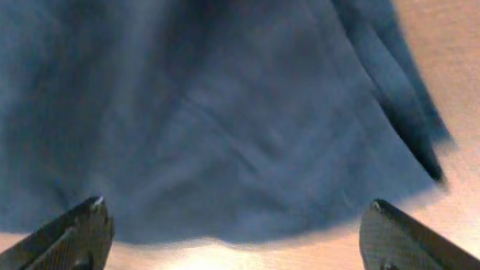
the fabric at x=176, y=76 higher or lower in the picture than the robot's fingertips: higher
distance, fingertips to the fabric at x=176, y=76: 0.183m
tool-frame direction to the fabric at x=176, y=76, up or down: down
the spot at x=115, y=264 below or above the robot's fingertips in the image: below
